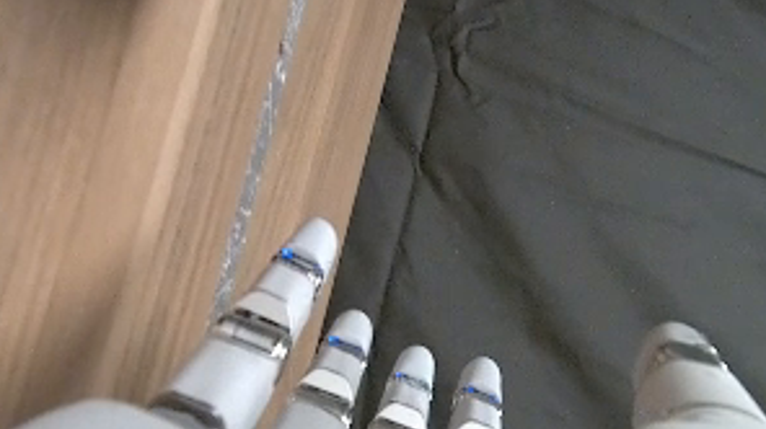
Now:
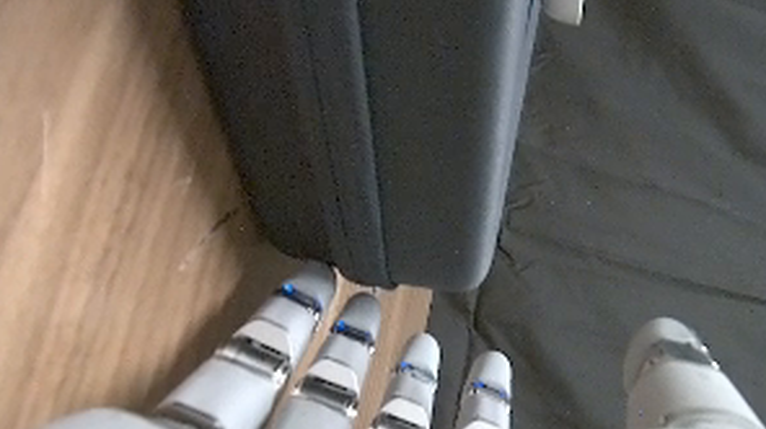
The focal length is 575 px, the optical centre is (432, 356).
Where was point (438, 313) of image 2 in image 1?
[380, 145]
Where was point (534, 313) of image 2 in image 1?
[488, 155]
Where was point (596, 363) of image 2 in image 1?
[550, 216]
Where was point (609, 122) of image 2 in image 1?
out of view
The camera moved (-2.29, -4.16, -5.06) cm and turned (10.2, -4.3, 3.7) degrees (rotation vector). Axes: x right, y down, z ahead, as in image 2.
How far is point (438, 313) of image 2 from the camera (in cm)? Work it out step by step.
Match in image 1: (380, 145)
Lens distortion: small, but non-square pixels can throw off triangulation
Depth ~ 64.2 cm
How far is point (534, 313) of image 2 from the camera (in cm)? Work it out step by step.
Match in image 1: (488, 155)
Lens distortion: small, but non-square pixels can throw off triangulation
Depth ~ 64.1 cm
